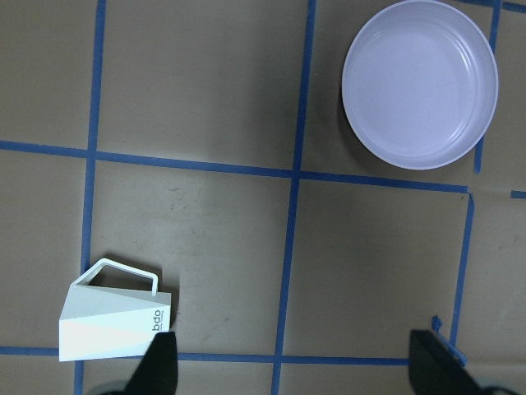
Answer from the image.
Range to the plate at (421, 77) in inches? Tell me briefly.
Somewhere near 18.9 in.

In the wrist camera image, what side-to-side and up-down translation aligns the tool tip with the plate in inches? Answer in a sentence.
Adjust 7.3 in to the right and 6.9 in up.

